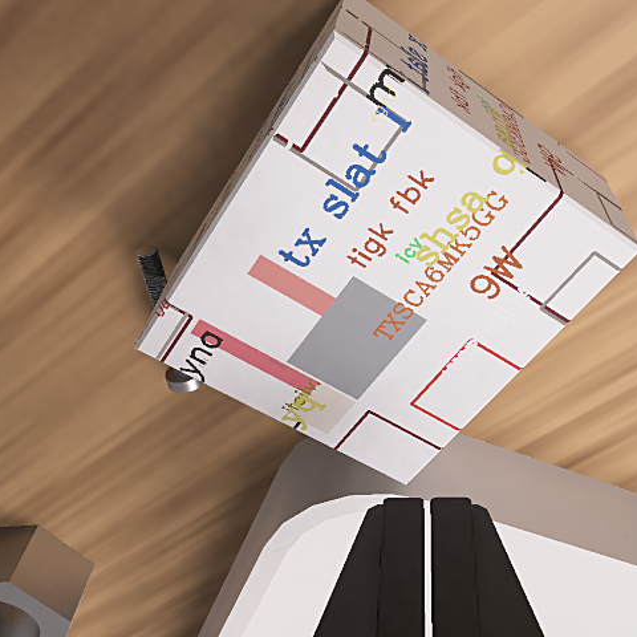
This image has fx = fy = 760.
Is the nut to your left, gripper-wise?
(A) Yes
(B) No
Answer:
(A) Yes
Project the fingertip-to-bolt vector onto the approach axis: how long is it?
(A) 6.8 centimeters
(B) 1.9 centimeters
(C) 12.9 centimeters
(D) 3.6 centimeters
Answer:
(A) 6.8 centimeters
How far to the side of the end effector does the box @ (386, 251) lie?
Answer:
0.7 centimeters left
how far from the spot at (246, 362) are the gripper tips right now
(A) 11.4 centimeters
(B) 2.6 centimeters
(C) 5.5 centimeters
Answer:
(C) 5.5 centimeters
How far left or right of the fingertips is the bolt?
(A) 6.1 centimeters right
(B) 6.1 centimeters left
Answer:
(B) 6.1 centimeters left
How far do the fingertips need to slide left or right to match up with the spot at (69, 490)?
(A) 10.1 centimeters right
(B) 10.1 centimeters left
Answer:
(B) 10.1 centimeters left
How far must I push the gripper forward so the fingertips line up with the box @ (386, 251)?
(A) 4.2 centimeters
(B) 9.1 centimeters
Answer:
(A) 4.2 centimeters
